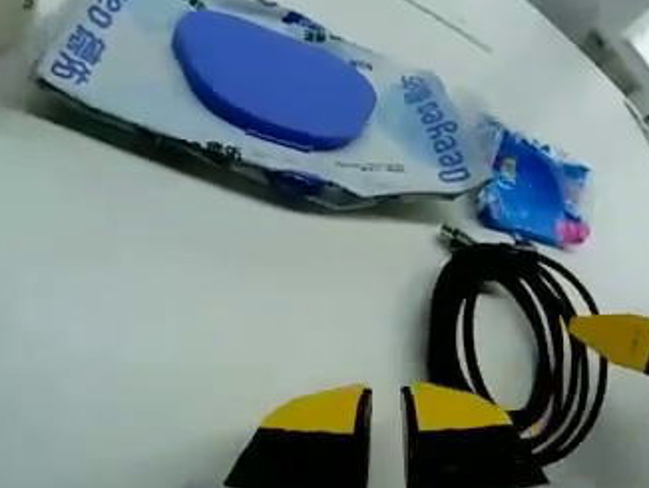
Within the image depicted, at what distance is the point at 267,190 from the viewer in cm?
16.7

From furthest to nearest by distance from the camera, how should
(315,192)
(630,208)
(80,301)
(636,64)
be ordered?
(636,64)
(630,208)
(315,192)
(80,301)

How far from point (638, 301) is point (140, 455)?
1.346ft

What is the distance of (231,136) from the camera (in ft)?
0.524

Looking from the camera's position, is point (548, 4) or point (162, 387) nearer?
point (162, 387)

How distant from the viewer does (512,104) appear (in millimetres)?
374

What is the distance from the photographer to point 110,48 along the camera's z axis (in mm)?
141

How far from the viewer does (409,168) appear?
197mm

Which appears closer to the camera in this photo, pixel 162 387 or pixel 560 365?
pixel 162 387

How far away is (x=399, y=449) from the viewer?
139 millimetres

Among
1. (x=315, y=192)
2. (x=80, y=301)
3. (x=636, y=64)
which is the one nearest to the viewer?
(x=80, y=301)

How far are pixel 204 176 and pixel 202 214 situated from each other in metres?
0.017

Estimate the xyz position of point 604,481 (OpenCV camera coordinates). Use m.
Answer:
(0.155, 0.147, 0.179)

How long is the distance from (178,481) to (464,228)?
0.188 meters

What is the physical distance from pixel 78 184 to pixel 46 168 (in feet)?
0.045

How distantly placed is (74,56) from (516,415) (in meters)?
0.233

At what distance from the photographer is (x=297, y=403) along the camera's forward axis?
3.94 inches

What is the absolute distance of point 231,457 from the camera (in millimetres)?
112

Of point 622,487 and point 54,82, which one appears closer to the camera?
point 54,82

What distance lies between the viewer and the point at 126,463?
0.315ft

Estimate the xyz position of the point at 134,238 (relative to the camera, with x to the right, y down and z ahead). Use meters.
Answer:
(-0.063, -0.001, 0.129)

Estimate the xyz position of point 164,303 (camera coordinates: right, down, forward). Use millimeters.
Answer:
(-51, 19, 125)

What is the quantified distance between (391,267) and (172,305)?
0.313ft
